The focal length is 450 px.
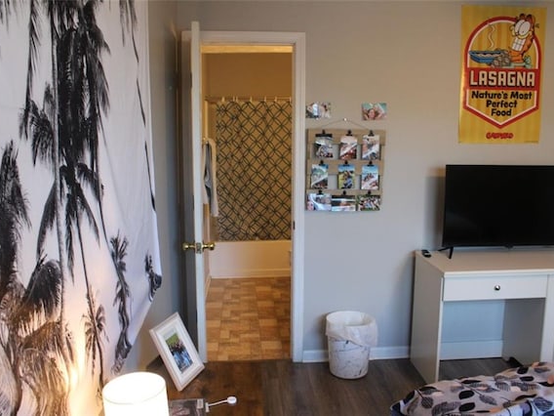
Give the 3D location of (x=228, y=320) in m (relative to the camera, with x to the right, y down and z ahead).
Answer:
(-0.40, 0.94, 3.77)

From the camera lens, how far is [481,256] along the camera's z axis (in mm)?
2857

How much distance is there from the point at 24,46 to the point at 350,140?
86.7 inches

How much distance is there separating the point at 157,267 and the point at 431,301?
1.65m

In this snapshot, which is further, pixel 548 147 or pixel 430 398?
pixel 548 147

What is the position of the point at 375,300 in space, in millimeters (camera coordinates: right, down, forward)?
(662, 623, 3054)

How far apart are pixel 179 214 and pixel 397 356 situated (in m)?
1.77

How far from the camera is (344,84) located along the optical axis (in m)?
2.82

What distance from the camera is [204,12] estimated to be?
2749mm

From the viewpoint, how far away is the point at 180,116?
9.62 feet

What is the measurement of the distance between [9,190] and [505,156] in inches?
117

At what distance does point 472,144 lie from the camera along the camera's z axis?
116 inches

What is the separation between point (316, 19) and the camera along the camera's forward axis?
9.07ft

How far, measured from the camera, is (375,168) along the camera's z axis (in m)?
2.88

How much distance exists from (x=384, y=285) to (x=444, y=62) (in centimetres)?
149

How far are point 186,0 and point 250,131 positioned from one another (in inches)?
86.1

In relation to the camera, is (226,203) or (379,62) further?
(226,203)

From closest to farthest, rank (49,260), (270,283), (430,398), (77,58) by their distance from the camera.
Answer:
(49,260)
(77,58)
(430,398)
(270,283)

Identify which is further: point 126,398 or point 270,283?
point 270,283

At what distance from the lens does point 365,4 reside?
278 cm

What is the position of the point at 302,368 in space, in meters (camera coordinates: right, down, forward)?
(0.17, 1.05, 2.97)

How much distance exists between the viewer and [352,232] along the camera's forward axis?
2973 millimetres

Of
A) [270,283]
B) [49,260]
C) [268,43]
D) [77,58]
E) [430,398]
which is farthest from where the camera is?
[270,283]
